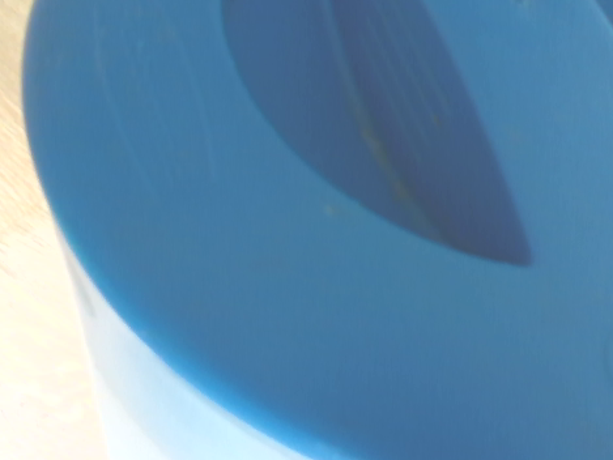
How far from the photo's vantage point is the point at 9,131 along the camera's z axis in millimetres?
326

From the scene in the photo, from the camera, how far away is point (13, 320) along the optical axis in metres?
0.375

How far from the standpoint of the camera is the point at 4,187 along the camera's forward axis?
0.339m

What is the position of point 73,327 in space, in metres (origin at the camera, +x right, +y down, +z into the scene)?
(-0.111, 0.047, 0.384)

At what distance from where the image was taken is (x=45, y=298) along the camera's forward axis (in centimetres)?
37.2

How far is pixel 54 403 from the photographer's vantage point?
0.406 meters

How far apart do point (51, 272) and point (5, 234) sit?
0.027 metres

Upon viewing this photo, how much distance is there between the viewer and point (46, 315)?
0.377 m

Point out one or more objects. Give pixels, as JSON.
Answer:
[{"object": "blue lid", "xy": [400, 200]}]

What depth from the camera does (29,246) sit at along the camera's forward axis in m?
0.356

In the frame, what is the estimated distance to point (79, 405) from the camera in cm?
41.1

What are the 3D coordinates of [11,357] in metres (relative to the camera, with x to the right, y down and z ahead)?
(-0.140, 0.061, 0.385)
